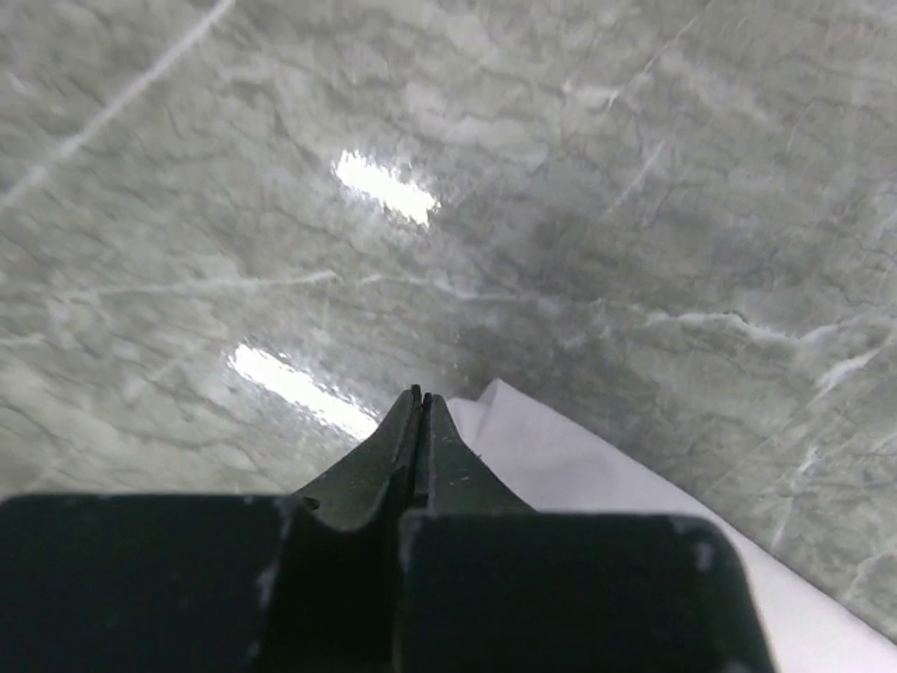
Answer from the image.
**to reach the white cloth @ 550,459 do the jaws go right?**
Yes.

